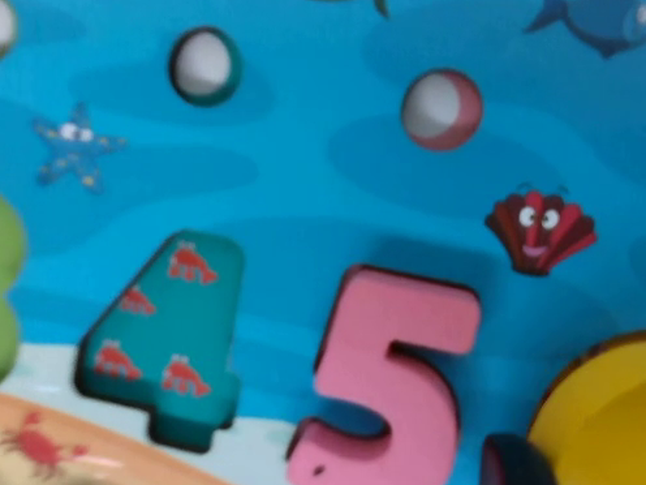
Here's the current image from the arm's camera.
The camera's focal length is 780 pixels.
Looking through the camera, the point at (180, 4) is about 0.127 m away.
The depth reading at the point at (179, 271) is 0.134 m.
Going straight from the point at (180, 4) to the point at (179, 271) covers 0.043 m.
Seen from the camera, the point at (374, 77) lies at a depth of 0.124 m.
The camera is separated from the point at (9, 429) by 0.141 m.
